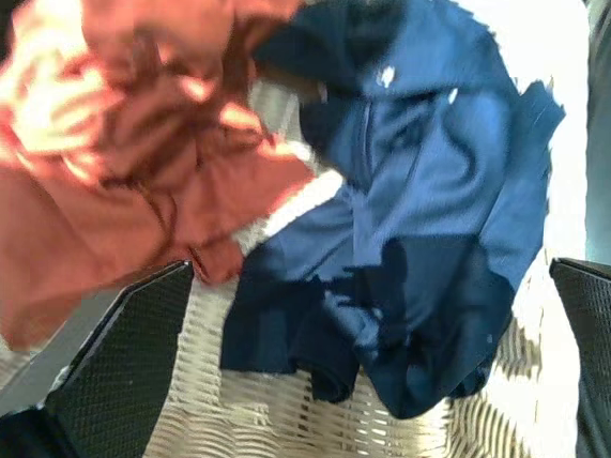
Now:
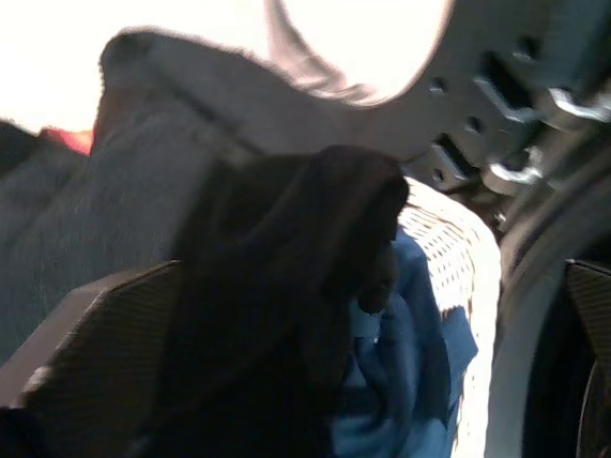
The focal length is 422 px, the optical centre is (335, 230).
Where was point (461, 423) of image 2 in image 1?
[552, 194]
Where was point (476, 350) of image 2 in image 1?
[564, 115]
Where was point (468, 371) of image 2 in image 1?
[556, 141]
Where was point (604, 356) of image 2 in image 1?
on the gripper
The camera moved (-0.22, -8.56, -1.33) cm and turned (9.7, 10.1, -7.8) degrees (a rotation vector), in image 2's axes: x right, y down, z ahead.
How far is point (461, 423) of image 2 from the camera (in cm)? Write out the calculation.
In image 1: (552, 194)
Lens distortion: small
Corrected for the turn = (552, 194) rotated by (-9.7, -10.1, 7.8) degrees = (464, 289)
Parallax in y = 289 − 423 = -134 px
Pixels from centre = 289 − 230 = 59 px
Depth = (focal length × move down − pixels from centre × move ahead) / parallax = (422 × (-8.56) − 59 × (-1.33)) / (-134) = (-3612.32 − (-78.47)) / (-134) = -3533.85 / (-134) = 26.4 cm
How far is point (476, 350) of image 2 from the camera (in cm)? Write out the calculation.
In image 1: (564, 115)
Lens distortion: small
Corrected for the turn = (564, 115) rotated by (-9.7, -10.1, 7.8) degrees = (478, 219)
Parallax in y = 219 − 350 = -131 px
Pixels from centre = 219 − 230 = -11 px
Depth = (focal length × move down − pixels from centre × move ahead) / parallax = (422 × (-8.56) − (-11) × (-1.33)) / (-131) = (-3612.32 − 14.63) / (-131) = -3626.95 / (-131) = 27.7 cm
